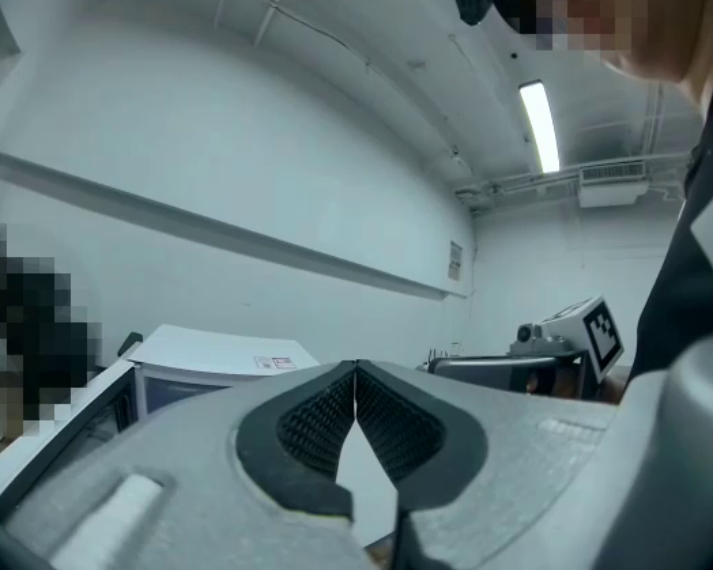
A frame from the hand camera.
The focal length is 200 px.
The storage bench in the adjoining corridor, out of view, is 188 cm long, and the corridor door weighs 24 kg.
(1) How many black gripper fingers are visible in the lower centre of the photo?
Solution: There are two black gripper fingers.
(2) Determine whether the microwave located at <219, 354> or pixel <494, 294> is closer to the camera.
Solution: the microwave located at <219, 354>
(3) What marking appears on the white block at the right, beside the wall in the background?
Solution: A black-and-white square-grid marker
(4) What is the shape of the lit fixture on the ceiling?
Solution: A long, narrow rectangle
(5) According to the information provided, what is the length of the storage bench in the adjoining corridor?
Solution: The storage bench is 188 cm long.
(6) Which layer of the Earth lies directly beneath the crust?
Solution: The mantle
